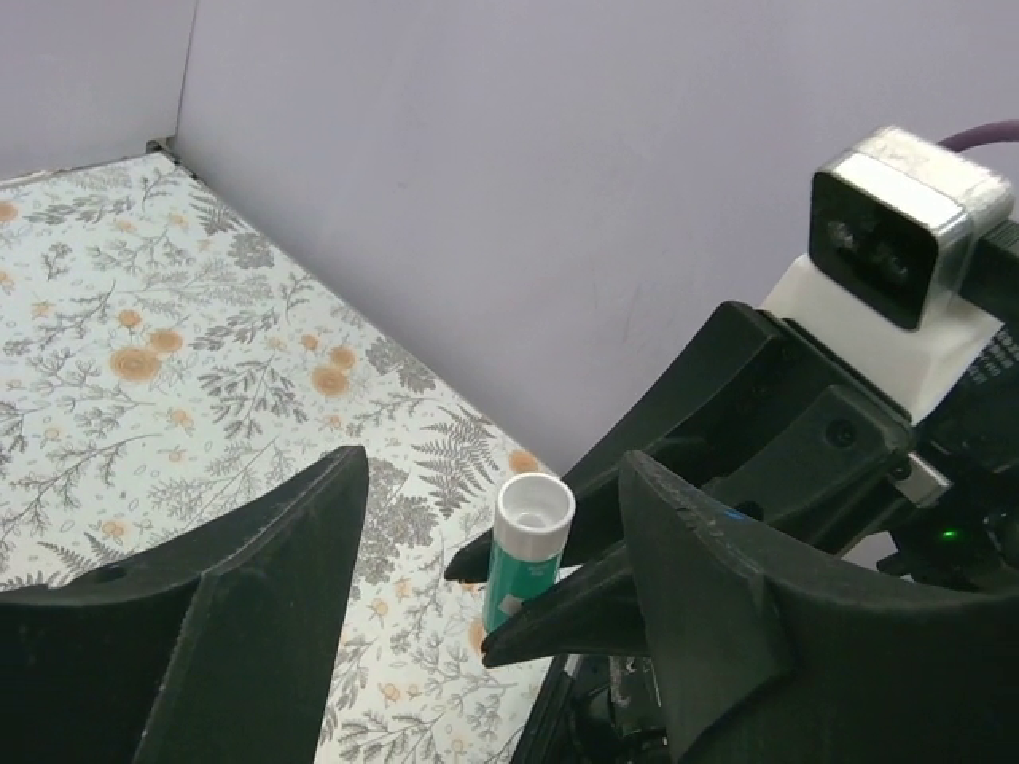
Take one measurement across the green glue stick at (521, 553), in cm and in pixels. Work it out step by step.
Actual size ≈ 1.8 cm
Opposite edges: (491, 550), (559, 558)
Size in the image = √((559 - 491)² + (558 - 550)²) = 68 px
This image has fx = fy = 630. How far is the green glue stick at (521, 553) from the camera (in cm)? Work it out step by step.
Depth = focal length · actual size / size in the image = 630 · 1.8 / 68 = 16.7 cm
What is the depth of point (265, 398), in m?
0.607
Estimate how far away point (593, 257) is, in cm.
63.8
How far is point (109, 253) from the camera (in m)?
0.622
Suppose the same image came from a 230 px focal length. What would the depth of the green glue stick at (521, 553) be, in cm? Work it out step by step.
Depth = focal length · actual size / size in the image = 230 · 1.8 / 68 = 6.1 cm
